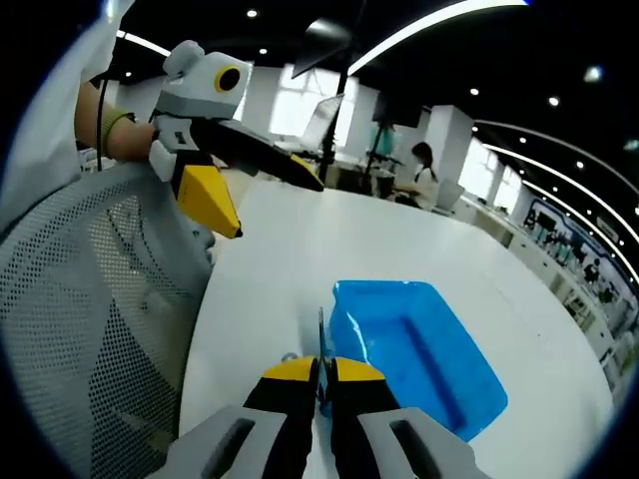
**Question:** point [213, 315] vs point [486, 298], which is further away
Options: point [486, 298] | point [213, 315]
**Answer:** point [486, 298]

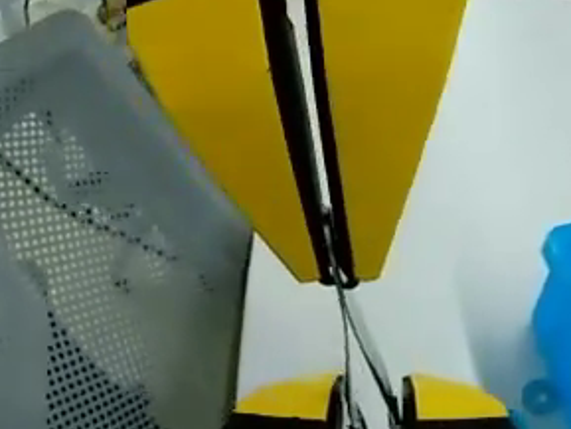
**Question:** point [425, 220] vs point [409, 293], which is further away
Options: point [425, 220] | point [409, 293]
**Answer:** point [425, 220]

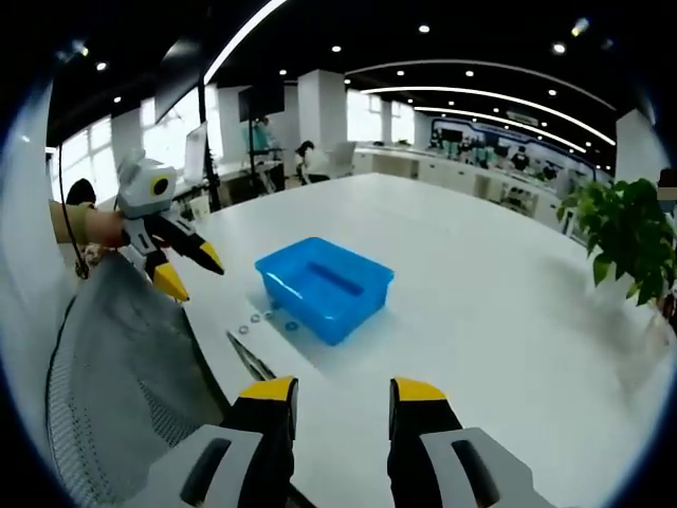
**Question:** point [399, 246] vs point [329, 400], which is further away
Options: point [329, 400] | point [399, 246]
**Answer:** point [399, 246]

